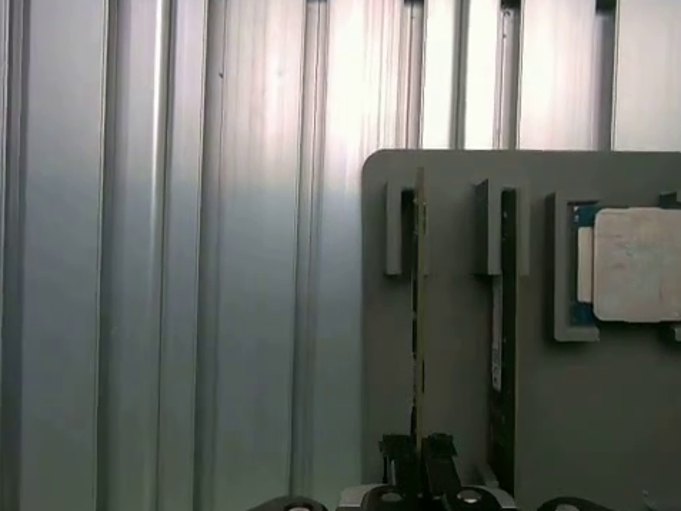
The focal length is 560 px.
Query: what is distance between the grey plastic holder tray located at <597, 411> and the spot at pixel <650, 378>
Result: 2.5 cm.
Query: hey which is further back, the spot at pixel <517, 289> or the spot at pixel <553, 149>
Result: The spot at pixel <553, 149>.
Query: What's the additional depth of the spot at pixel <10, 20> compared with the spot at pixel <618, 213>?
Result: 3.5 cm.
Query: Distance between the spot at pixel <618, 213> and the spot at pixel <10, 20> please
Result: 25.4 cm.
